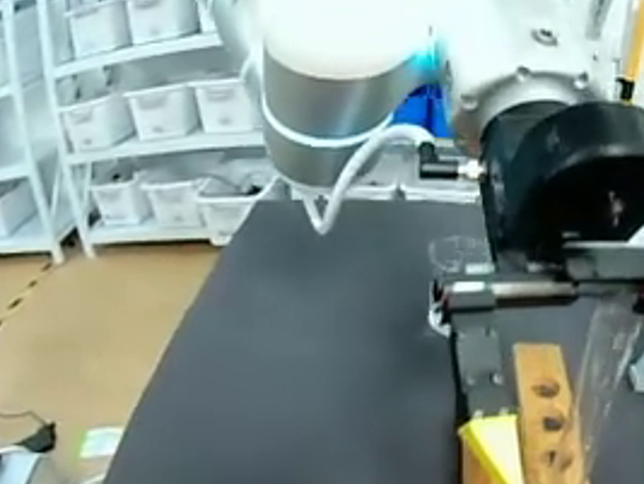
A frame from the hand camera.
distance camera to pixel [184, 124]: 204.4 cm.
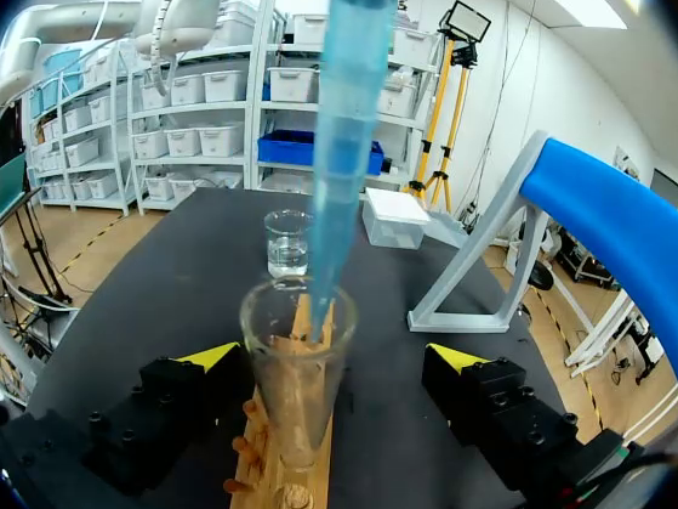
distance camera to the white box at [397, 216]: 43.7 cm.
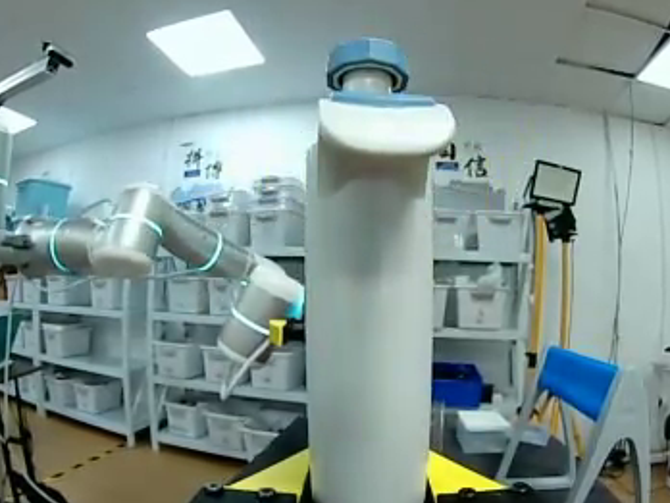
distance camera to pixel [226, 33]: 214.1 cm.
